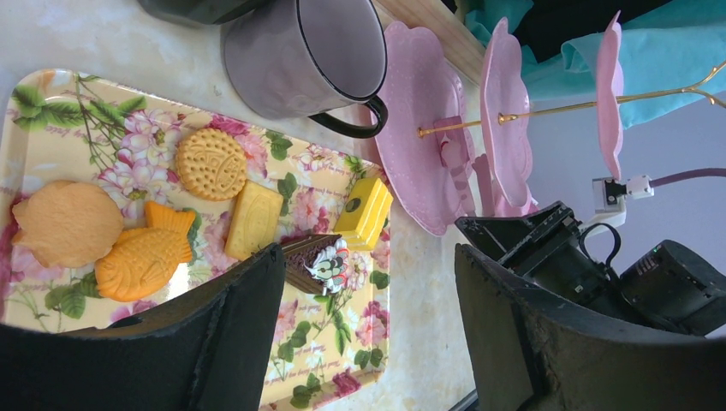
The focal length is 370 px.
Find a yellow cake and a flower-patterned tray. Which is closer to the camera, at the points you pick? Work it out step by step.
Yellow cake: pixel (361, 220), depth ≈ 33.3 cm
Flower-patterned tray: pixel (94, 132), depth ≈ 20.0 cm
Depths: 20.0 < 33.3
Closer: flower-patterned tray
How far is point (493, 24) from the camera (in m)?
0.58
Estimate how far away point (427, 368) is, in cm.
46.4
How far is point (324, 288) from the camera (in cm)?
27.1
